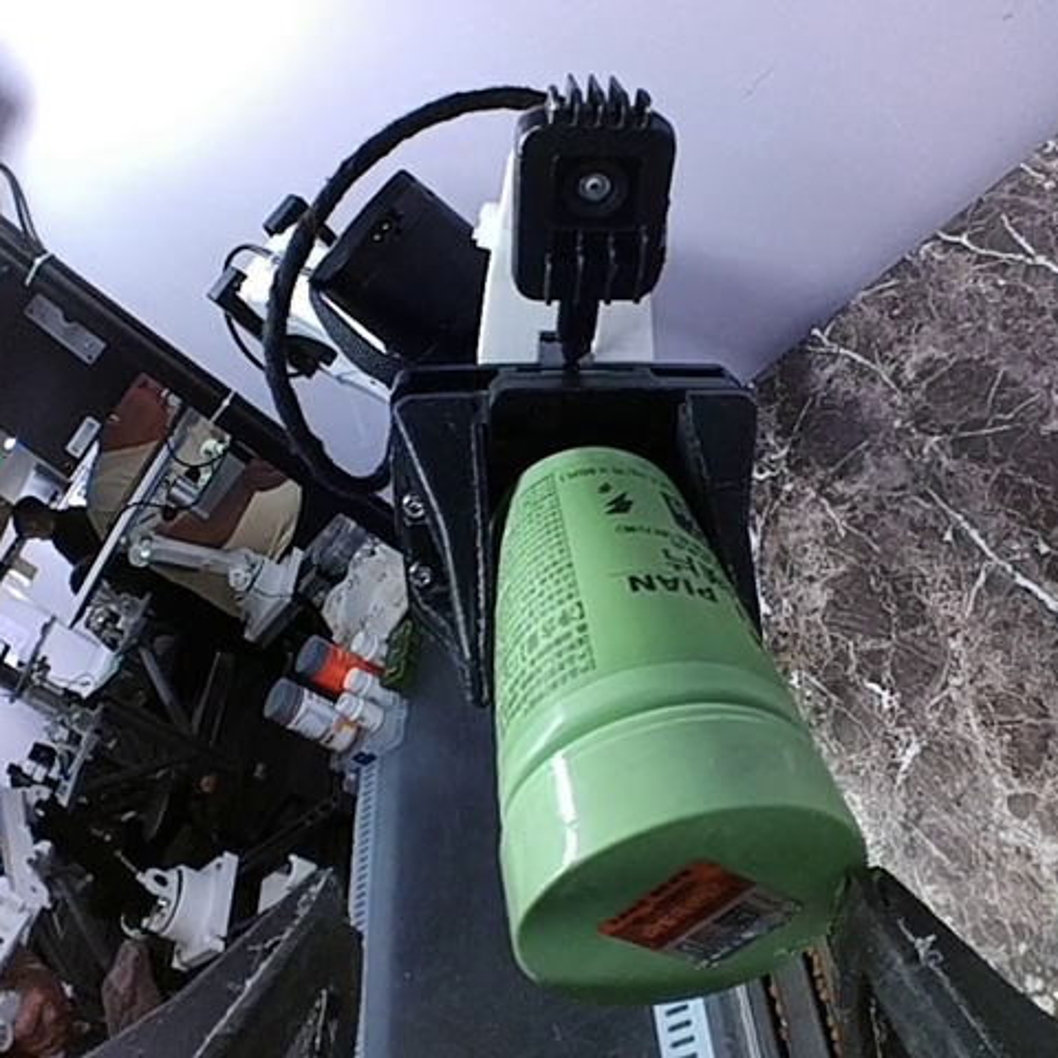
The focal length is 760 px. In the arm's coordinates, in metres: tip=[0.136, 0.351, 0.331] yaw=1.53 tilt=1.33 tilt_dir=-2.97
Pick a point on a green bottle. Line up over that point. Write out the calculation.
Green bottle: pixel (682, 838)
Spot straight below the gripper: (596, 913)
Offset right in the image ≈ 0.021 m
Offset up in the image ≈ 0.003 m
Image right, in the arm's axes = (cos(yaw), sin(yaw)) = (cos(1.53), sin(1.53)) = (0.041, 0.999)
Image up, in the arm's axes = (-sin(yaw), cos(yaw)) = (-0.999, 0.041)
Move = offset right × image right + offset up × image up = 0.021 × (0.041, 0.999) + 0.003 × (-0.999, 0.041) = (-0.002, 0.021) m
Goal = tip + move = (0.136, 0.351) + (-0.002, 0.021) = (0.134, 0.372) m
Distance to move = √((-0.002)² + 0.021²) = 0.021 m
Lined up to begin with (within 0.02 m)? 0.021 ≥ 0.02, so no
